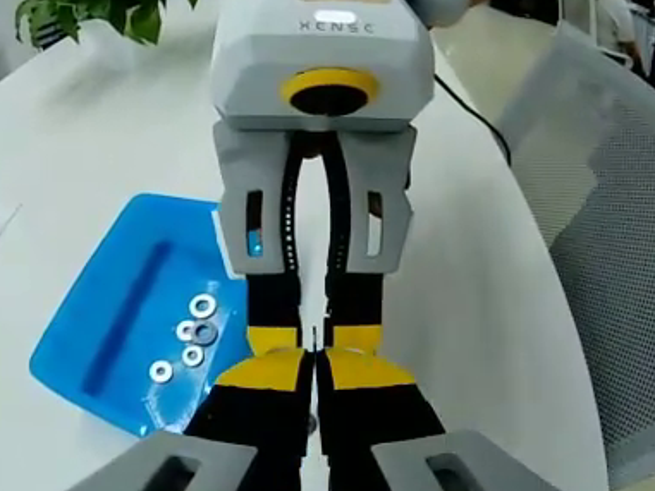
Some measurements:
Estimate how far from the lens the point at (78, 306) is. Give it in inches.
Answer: About 7.9 inches.
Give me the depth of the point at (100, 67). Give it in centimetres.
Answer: About 61.4 centimetres.
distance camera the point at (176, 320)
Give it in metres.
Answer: About 0.247 metres.
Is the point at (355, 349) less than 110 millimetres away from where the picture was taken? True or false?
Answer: False.
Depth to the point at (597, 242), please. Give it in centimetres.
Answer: About 29.0 centimetres.
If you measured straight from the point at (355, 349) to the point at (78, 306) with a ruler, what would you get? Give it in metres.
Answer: About 0.184 metres.
